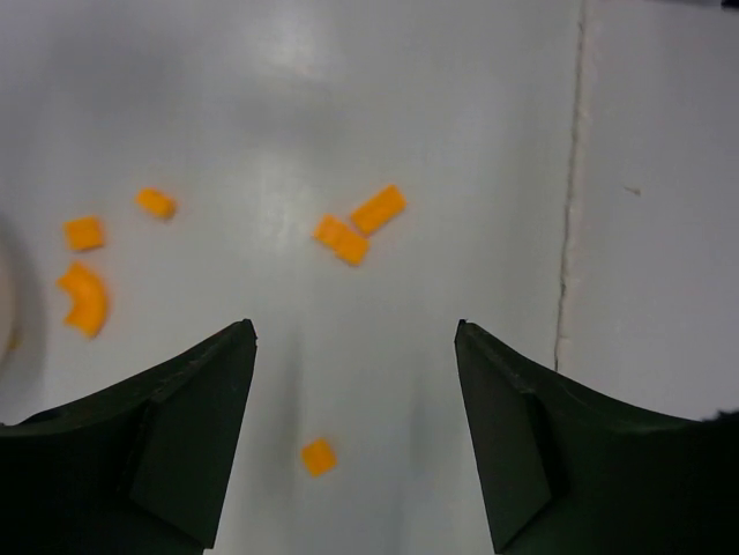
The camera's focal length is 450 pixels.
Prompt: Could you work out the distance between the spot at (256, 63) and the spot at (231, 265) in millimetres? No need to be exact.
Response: 119 millimetres

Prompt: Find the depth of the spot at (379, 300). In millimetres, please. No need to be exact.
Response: 275 millimetres

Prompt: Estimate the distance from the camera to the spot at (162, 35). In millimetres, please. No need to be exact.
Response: 256 millimetres

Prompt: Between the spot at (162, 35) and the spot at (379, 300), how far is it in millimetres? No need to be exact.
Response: 197 millimetres

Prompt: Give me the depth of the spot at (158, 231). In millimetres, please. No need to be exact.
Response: 259 millimetres

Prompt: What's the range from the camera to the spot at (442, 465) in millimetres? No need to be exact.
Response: 283 millimetres

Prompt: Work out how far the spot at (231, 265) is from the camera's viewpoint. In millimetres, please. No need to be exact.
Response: 265 millimetres

